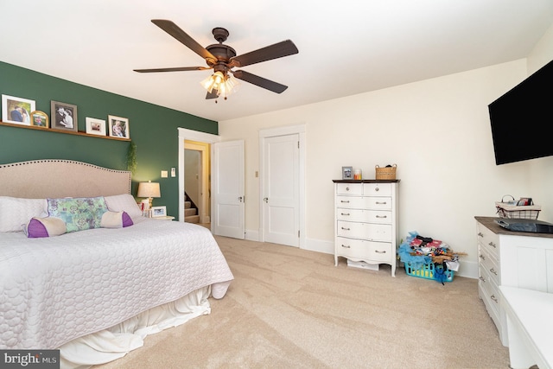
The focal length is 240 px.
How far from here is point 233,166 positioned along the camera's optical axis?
5.05m

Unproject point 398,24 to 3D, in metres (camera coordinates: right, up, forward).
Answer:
(1.03, 1.34, 2.01)

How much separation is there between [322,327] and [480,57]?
3199 mm

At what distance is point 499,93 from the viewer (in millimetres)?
2762

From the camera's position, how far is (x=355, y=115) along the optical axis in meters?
3.71

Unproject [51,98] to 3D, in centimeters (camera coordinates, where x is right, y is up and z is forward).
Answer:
(-279, 107, 297)

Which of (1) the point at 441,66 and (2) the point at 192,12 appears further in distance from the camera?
(1) the point at 441,66

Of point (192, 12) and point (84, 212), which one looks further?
point (84, 212)

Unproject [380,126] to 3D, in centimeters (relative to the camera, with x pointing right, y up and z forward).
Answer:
(152, 85, 350)

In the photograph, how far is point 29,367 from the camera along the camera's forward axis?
1.33 metres

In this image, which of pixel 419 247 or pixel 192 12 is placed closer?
pixel 192 12

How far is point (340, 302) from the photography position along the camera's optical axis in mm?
2365

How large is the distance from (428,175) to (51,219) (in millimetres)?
4167

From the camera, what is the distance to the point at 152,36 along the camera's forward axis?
218 centimetres

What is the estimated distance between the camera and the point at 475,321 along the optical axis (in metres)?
2.01

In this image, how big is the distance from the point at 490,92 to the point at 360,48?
1.75 meters

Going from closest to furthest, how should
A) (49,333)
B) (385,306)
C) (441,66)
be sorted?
(49,333) → (385,306) → (441,66)

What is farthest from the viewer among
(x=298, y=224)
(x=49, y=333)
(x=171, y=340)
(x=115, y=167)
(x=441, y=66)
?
(x=298, y=224)

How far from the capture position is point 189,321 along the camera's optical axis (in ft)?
6.75

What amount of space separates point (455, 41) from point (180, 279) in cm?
336

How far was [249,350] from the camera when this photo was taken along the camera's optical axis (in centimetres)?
168

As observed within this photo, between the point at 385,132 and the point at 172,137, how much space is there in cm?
356

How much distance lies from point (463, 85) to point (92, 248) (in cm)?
416
